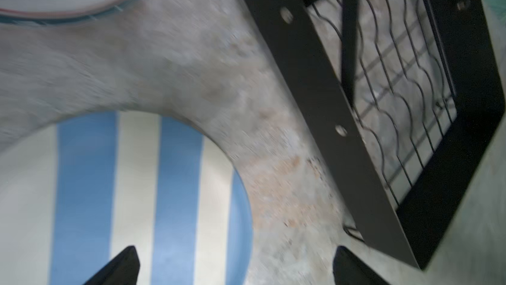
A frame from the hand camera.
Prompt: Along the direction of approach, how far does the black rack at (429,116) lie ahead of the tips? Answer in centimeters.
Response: 23.4 centimeters

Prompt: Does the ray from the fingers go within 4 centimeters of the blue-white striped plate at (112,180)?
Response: no

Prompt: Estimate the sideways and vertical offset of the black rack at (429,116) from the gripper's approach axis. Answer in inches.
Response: 12.1 inches to the right; 1.0 inches down

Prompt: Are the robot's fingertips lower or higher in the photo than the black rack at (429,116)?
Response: lower

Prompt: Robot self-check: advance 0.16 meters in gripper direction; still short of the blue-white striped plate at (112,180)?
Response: no

